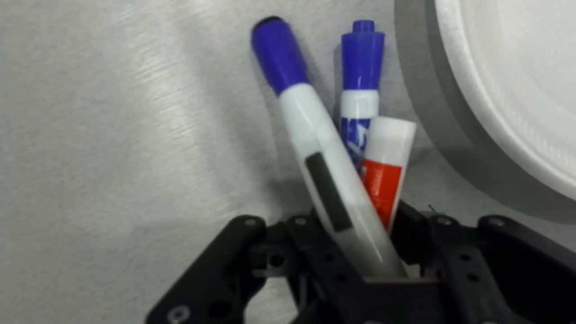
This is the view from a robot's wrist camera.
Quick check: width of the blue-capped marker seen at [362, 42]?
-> 1.5 centimeters
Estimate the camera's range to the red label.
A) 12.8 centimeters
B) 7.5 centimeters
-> A
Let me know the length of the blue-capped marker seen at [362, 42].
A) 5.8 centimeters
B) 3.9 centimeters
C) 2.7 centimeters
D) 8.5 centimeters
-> A
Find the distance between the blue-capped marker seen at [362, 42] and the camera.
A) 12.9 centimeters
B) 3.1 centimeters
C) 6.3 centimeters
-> A
